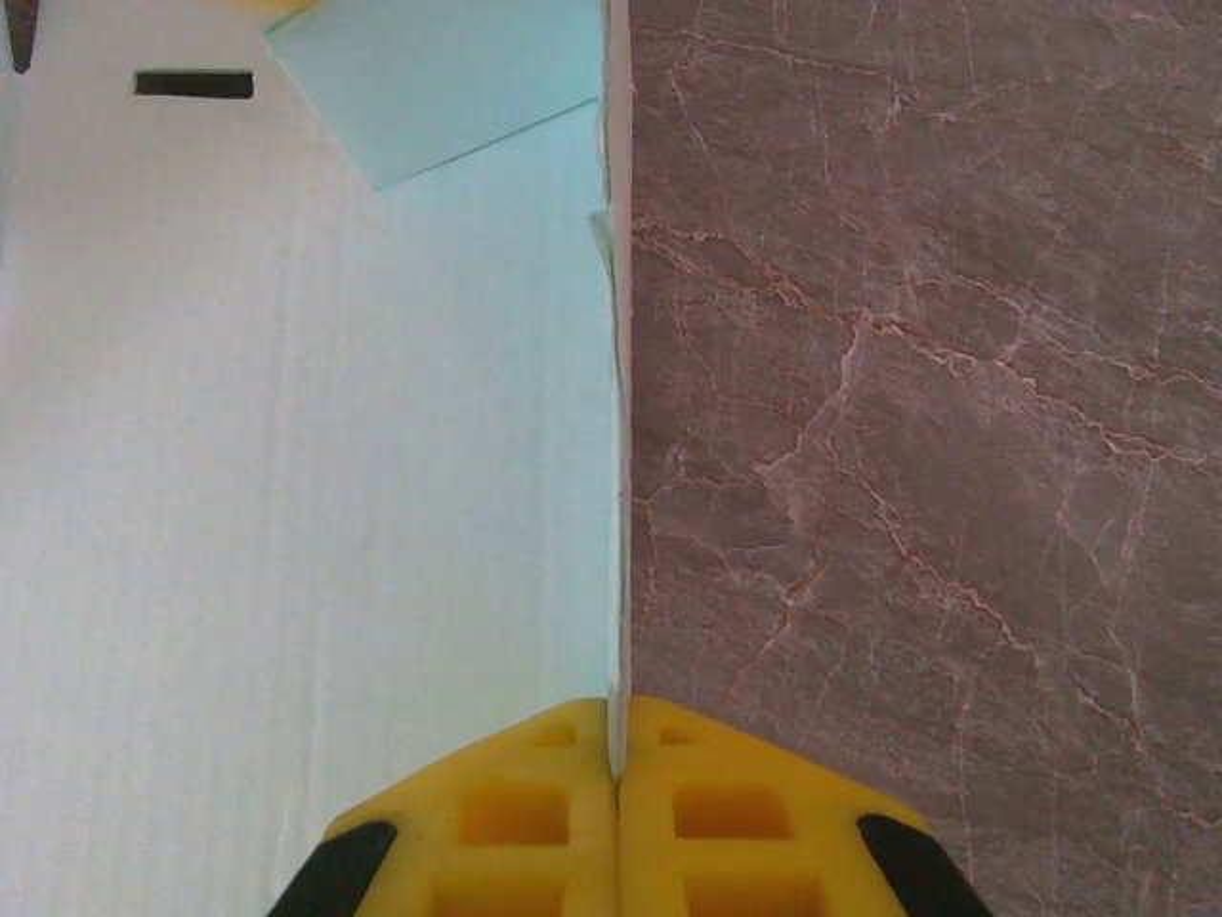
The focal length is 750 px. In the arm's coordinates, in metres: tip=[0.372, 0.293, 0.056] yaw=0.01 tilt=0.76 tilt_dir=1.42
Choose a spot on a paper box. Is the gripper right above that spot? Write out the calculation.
Paper box: pixel (316, 348)
Spot straight below the gripper: (590, 719)
Error right in the picture ≈ -0.050 m
Error up in the picture ≈ 0.063 m
Picture right, in the arm's axes = (cos(yaw), sin(yaw)) = (cos(0.01), sin(0.01)) = (1.000, 0.010)
Picture up, in the arm's axes = (-sin(yaw), cos(yaw)) = (-0.010, 1.000)
Move = error right × picture right + error up × picture up = -0.050 × (1.000, 0.010) + 0.063 × (-0.010, 1.000) = (-0.051, 0.062) m
New position = tip + move = (0.372, 0.293) + (-0.051, 0.062) = (0.321, 0.355) m
Length of the move = √((-0.051)² + 0.062²) = 0.080 m
Lined up (within 0.02 m)? 0.080 ≥ 0.02, so no
